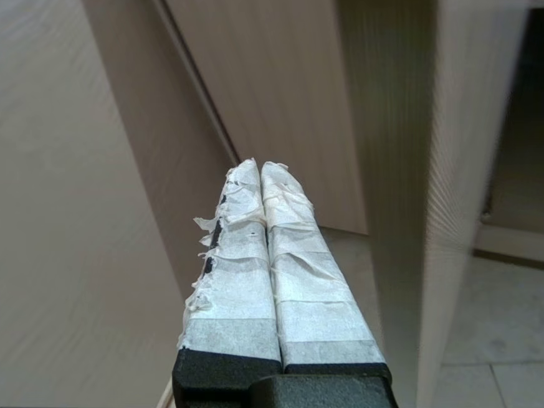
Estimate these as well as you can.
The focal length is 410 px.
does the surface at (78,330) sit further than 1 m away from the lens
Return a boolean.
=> False
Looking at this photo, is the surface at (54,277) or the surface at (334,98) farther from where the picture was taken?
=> The surface at (334,98).
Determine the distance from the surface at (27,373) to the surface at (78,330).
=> 0.085 m.
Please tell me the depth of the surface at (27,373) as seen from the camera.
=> 0.486 m.
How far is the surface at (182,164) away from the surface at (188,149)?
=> 0.030 m.
